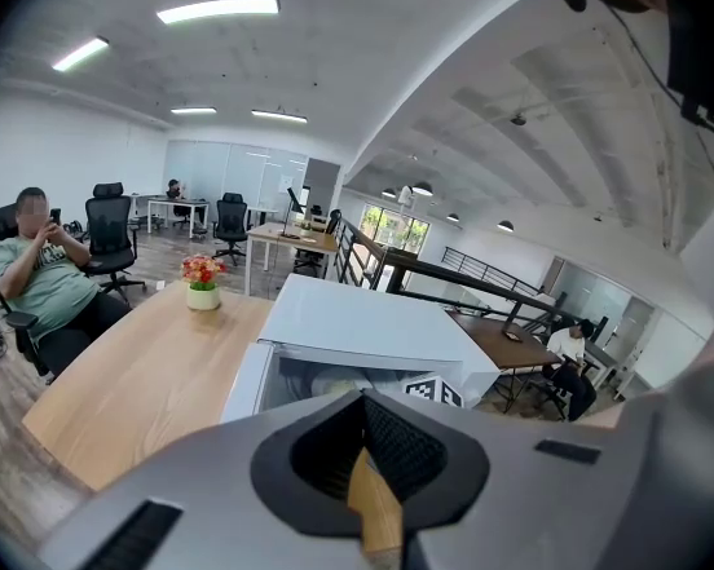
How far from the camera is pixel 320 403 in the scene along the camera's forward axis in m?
0.088

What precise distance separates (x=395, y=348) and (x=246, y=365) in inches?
8.79

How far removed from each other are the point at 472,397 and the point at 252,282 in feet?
8.785

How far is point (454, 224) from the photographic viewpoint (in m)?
5.905

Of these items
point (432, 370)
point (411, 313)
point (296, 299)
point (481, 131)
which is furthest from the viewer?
point (481, 131)

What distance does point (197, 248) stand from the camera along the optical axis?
282.8cm

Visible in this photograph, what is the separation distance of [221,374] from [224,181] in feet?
17.386

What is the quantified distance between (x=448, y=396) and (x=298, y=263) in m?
3.225

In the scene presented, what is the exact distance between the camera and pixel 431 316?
1.567 ft

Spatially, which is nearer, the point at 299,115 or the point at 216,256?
the point at 216,256

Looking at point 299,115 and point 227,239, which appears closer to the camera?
point 227,239

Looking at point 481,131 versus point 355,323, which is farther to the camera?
point 481,131

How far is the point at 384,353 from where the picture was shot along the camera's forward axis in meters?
0.294

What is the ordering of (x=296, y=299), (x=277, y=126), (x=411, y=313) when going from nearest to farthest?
1. (x=296, y=299)
2. (x=411, y=313)
3. (x=277, y=126)

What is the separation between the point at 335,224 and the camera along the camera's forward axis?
287.3 cm

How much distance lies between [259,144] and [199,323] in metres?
5.084

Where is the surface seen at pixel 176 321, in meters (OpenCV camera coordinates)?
(-0.585, 0.113, 0.495)

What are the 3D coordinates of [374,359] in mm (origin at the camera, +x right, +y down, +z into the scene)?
(27, 117, 291)

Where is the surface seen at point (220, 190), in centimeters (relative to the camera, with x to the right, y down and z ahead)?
(-330.8, -232.5, 395.4)

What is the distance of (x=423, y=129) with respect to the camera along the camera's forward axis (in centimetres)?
327.1

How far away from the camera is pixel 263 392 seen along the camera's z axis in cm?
17.7

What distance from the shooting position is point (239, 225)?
2.855 metres

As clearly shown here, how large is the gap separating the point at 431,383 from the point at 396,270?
1040 mm
